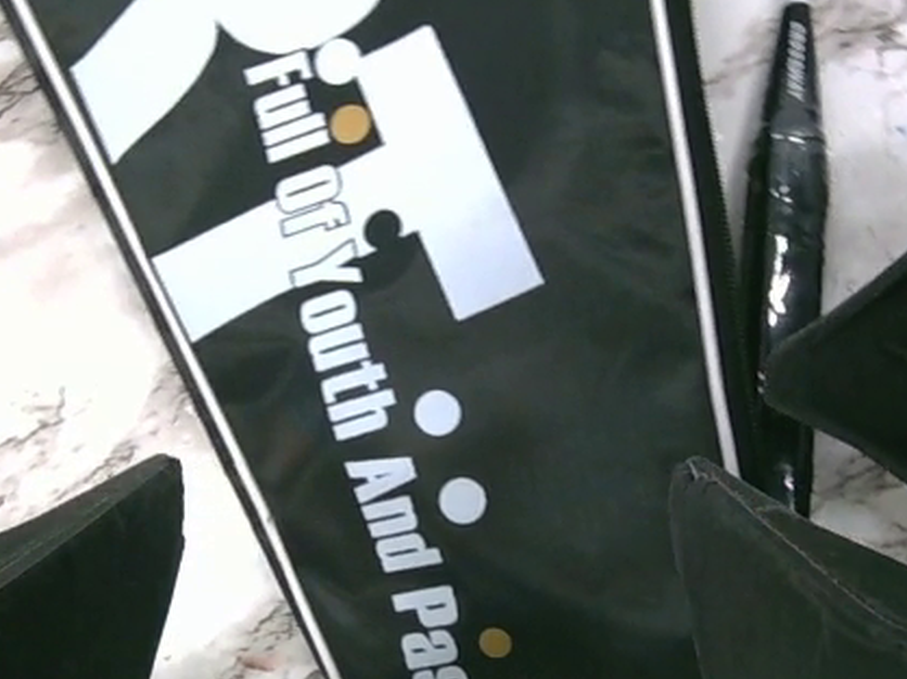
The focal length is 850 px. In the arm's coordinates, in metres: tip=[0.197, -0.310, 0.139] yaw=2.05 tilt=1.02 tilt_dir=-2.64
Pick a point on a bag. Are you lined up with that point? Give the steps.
Bag: at (374, 85)
Going straight down, the gripper lands at: (452, 485)
Gap right in the picture ≈ -0.021 m
Gap up in the picture ≈ 0.111 m
Picture right, in the arm's axes = (cos(yaw), sin(yaw)) = (cos(2.05), sin(2.05)) = (-0.461, 0.887)
Picture up, in the arm's axes = (-sin(yaw), cos(yaw)) = (-0.887, -0.461)
Move = gap right · picture right + gap up · picture up = -0.021 · (-0.461, 0.887) + 0.111 · (-0.887, -0.461) = (-0.089, -0.070) m
Goal = tip + move = (0.197, -0.310) + (-0.089, -0.070) = (0.108, -0.380) m
Distance to move = √((-0.089)² + (-0.070)²) = 0.113 m
Lined up (within 0.02 m)? 0.113 ≥ 0.02, so no
